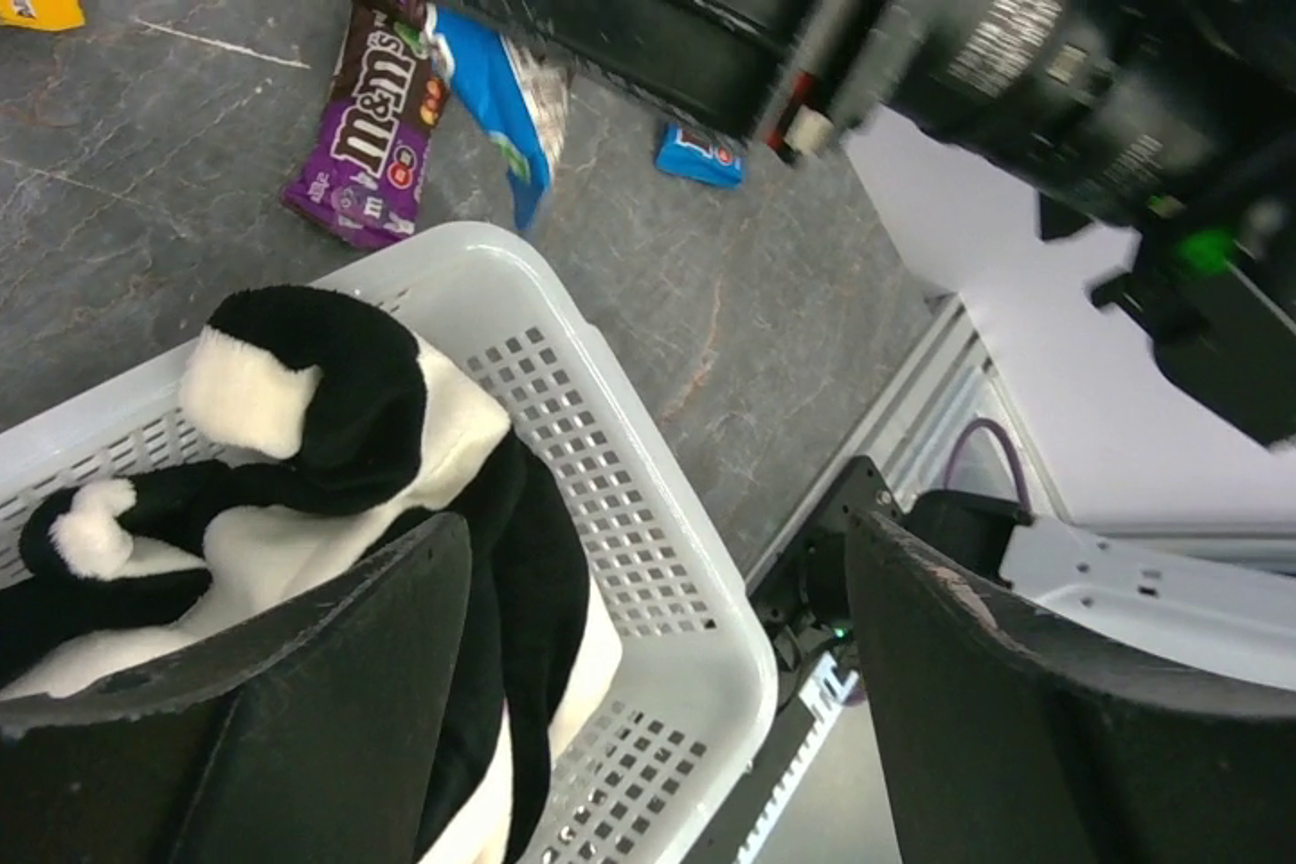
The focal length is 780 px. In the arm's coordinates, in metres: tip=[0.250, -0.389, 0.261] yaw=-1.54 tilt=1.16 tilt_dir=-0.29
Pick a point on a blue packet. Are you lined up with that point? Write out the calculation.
Blue packet: pixel (697, 166)
Where the gripper would land if it went straight down: (330, 557)
Gap right in the picture ~ 0.204 m
Gap up in the picture ~ 0.250 m
Picture right, in the arm's axes = (cos(yaw), sin(yaw)) = (cos(-1.54), sin(-1.54)) = (0.031, -1.000)
Picture up, in the arm's axes = (-sin(yaw), cos(yaw)) = (1.000, 0.031)
Move = gap right * picture right + gap up * picture up = 0.204 * (0.031, -1.000) + 0.250 * (1.000, 0.031) = (0.256, -0.196) m
Goal = tip + move = (0.250, -0.389) + (0.256, -0.196) = (0.506, -0.585) m
Distance to move = sqrt(0.256**2 + (-0.196)**2) = 0.322 m
Lined up (within 0.02 m)? 0.322 >= 0.02, so no
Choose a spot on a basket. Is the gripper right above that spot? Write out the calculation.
Basket: pixel (654, 764)
Where the gripper would land if it went straight down: (330, 557)
Gap right in the picture ~ 0.128 m
Gap up in the picture ~ -0.093 m
Picture right, in the arm's axes = (cos(yaw), sin(yaw)) = (cos(-1.54), sin(-1.54)) = (0.031, -1.000)
Picture up, in the arm's axes = (-sin(yaw), cos(yaw)) = (1.000, 0.031)
Move = gap right * picture right + gap up * picture up = 0.128 * (0.031, -1.000) + (-0.093) * (1.000, 0.031) = (-0.089, -0.131) m
Goal = tip + move = (0.250, -0.389) + (-0.089, -0.131) = (0.161, -0.520) m
Distance to move = sqrt((-0.089)**2 + (-0.131)**2) = 0.158 m
Lined up (within 0.02 m)? 0.158 >= 0.02, so no
